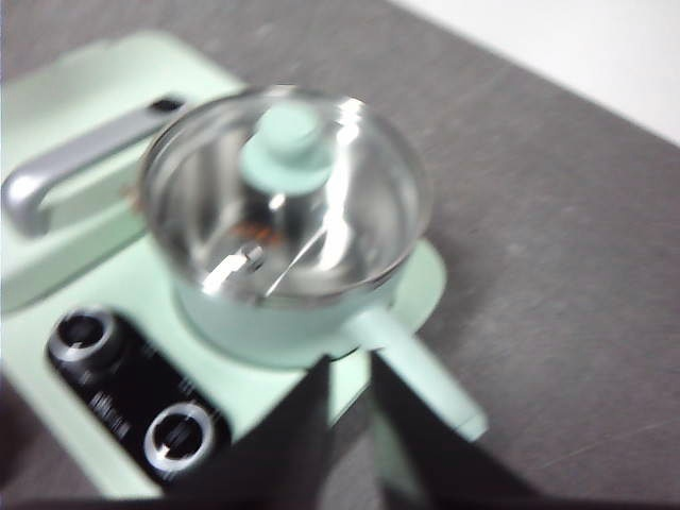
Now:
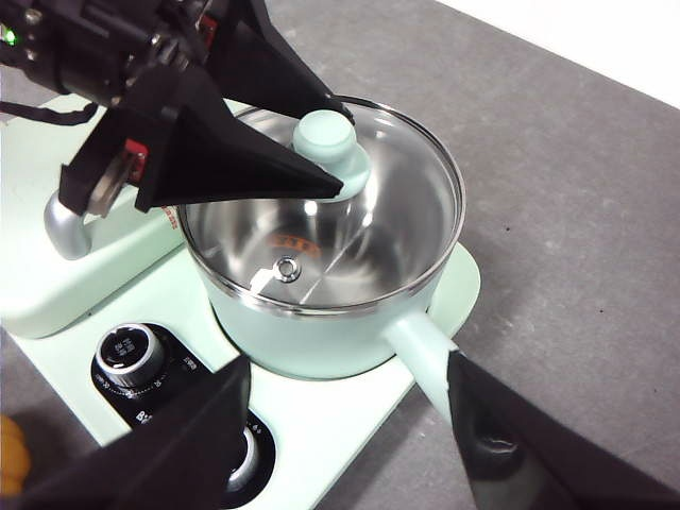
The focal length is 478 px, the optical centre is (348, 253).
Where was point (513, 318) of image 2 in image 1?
[475, 317]
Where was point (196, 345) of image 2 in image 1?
[155, 331]
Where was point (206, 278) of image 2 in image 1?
[167, 266]
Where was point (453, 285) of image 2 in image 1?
[417, 282]
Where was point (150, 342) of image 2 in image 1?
[108, 325]
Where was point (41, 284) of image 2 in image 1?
out of view
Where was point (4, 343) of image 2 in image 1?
out of view
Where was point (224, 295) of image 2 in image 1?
[188, 284]
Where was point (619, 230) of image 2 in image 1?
[579, 236]
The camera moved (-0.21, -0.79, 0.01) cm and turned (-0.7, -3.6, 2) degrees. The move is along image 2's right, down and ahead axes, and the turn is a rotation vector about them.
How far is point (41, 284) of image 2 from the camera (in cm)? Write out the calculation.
Match in image 1: out of view, so can't triangulate
Depth by eye ≈ 28.8 cm
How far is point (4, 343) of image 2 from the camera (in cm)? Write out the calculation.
Match in image 1: out of view, so can't triangulate
Depth by eye ≈ 35.7 cm
